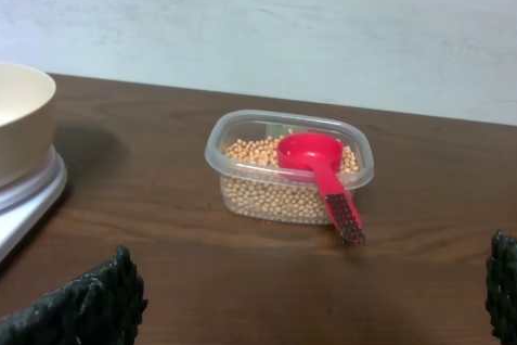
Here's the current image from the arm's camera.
the scoop seen at (309, 151) offset from the gripper tips along pointing direction = 25.2 centimetres.
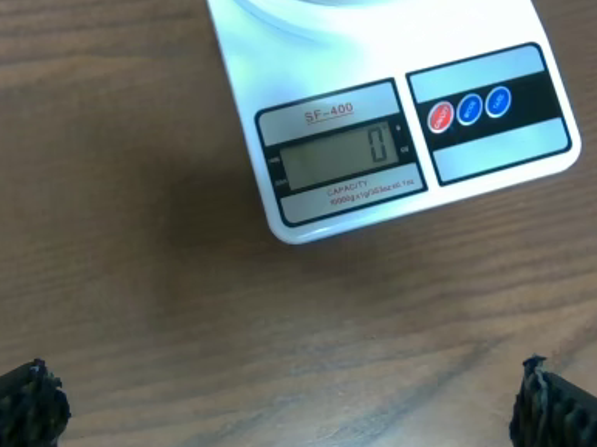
the grey display offset from the gripper tips along pointing direction = 14.8 centimetres.
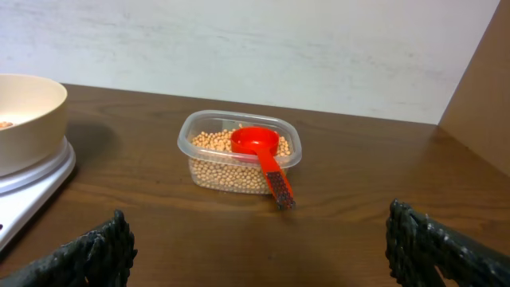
the scale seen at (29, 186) offset from the gripper tips along pointing direction = 16.1 centimetres.
